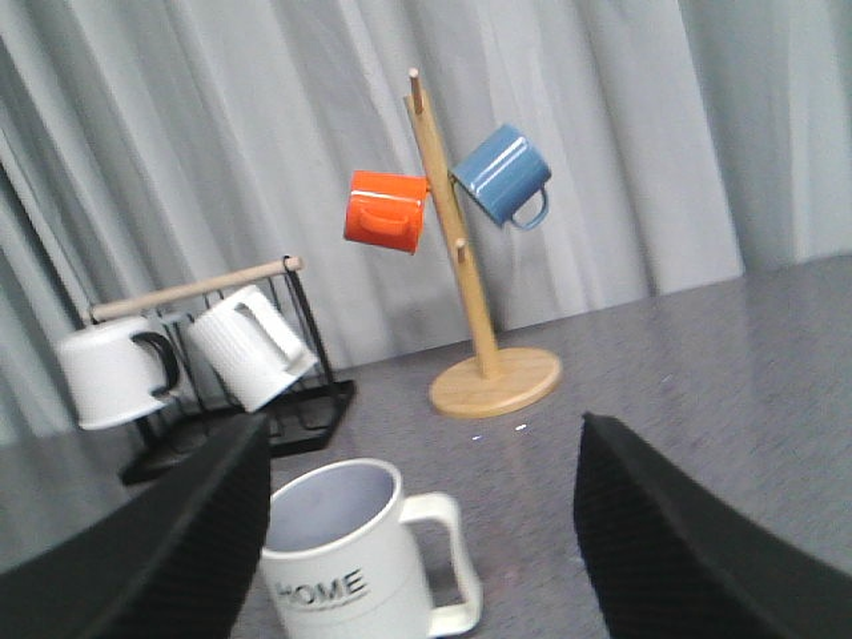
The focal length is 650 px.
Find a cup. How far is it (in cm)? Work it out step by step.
Pixel: (503, 172)
Opposite edges: (482, 208), (541, 156)
Size in pixels = √((541 − 482)² + (208 − 156)²) = 79 px
Physical size ≈ 6.9 cm
Distance = focal length × physical size ÷ size in pixels = 650 × 6.9 ÷ 79 = 56.8 cm
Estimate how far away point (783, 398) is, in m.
0.497
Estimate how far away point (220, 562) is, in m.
0.092
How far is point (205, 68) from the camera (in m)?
0.747
